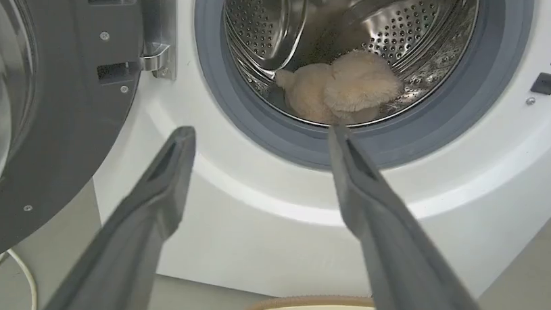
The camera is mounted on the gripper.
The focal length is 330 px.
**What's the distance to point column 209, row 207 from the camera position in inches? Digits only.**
18.7

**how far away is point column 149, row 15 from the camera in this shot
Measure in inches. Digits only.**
12.8

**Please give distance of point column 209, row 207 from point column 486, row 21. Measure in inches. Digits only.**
16.0

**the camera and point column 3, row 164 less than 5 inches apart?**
No.

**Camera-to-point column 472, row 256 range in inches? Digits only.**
19.0

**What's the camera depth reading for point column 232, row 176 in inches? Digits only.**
18.1

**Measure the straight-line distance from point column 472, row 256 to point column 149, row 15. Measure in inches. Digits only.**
20.6

